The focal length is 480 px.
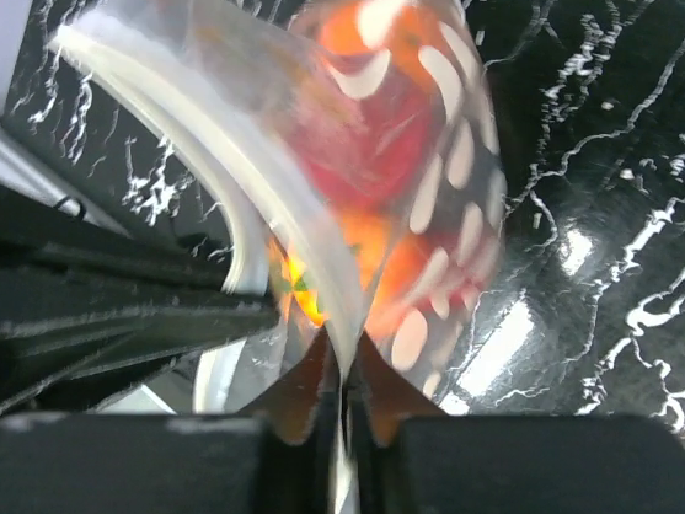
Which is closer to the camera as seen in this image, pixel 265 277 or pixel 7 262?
pixel 7 262

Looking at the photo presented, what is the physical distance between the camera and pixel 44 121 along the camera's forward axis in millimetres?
543

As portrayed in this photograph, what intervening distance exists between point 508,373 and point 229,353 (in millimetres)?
282

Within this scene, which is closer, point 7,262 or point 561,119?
point 7,262

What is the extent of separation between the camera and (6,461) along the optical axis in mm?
32

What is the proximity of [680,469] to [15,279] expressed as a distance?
0.393 feet

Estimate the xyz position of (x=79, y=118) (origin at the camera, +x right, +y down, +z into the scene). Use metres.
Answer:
(-0.284, -0.149, 0.521)

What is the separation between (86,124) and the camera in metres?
0.518

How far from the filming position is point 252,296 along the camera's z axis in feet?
0.461

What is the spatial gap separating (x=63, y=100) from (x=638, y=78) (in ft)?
1.793

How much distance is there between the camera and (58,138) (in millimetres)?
538

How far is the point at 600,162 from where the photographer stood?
33.2cm

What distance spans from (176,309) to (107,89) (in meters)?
0.467

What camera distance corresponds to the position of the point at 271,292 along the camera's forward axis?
147mm

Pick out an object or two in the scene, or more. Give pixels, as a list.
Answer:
- zipper strip (346, 360)

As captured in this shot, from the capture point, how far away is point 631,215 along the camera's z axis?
328 mm

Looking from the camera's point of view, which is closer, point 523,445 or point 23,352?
point 523,445

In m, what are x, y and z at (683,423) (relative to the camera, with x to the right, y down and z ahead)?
(0.024, 0.012, 0.032)
